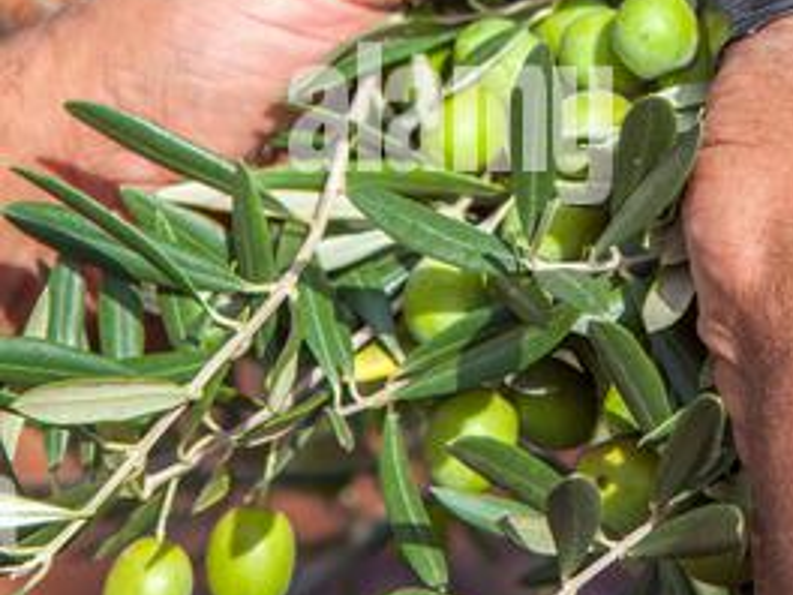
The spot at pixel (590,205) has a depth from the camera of 26.0 inches.
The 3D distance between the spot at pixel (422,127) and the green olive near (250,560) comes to 4.4 inches.
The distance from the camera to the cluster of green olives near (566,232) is 25.9 inches.
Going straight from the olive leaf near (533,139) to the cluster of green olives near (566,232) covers 1.3 inches.
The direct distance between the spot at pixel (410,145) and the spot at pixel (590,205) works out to 2.0 inches.
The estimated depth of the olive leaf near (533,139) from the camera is 25.0 inches.
